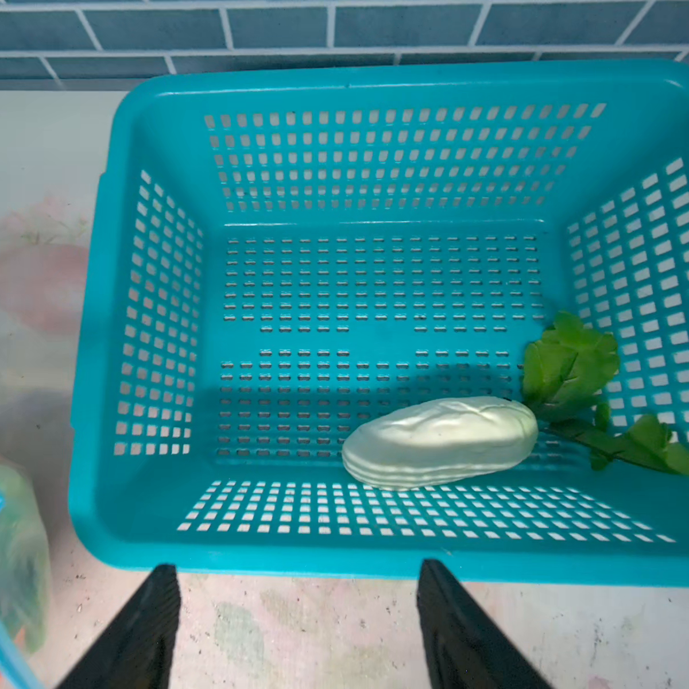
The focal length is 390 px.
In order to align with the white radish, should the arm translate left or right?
right

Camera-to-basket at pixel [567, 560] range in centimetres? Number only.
17.2

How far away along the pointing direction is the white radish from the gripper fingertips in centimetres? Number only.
13.1

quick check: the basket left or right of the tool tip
right

